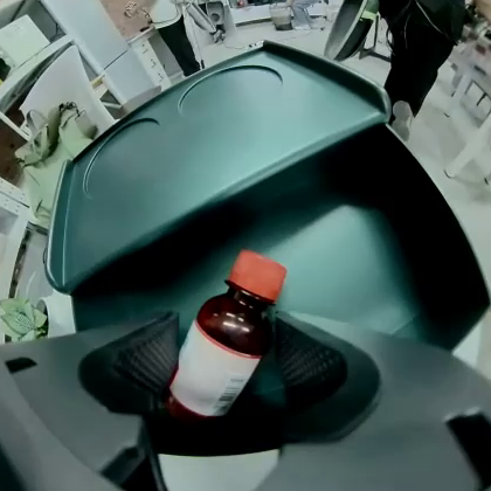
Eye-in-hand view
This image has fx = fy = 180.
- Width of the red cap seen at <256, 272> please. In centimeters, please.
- 2.9 centimeters
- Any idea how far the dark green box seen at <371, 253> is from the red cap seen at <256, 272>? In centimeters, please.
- 8.7 centimeters
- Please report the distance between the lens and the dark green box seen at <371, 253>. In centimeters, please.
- 10.3 centimeters
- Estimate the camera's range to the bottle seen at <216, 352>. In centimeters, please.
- 7.3 centimeters
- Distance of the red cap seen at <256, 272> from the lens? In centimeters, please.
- 9.1 centimeters
